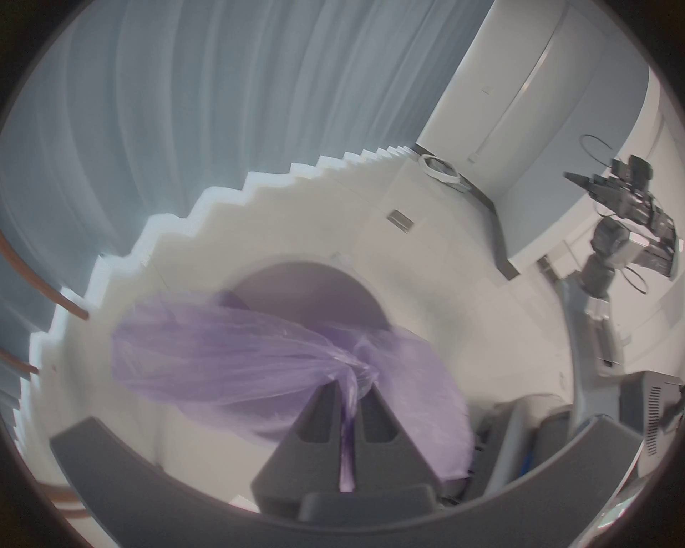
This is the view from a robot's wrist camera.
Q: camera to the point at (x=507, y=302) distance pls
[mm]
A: Around 796 mm
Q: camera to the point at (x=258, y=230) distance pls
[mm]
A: Around 553 mm
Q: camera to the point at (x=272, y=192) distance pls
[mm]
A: Around 671 mm
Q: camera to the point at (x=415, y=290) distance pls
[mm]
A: Around 610 mm
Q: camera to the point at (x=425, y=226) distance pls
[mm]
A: Around 869 mm
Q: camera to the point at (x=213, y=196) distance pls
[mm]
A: Around 566 mm
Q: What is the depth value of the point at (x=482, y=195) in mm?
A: Around 1537 mm
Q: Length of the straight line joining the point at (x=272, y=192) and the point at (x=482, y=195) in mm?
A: Around 2008 mm
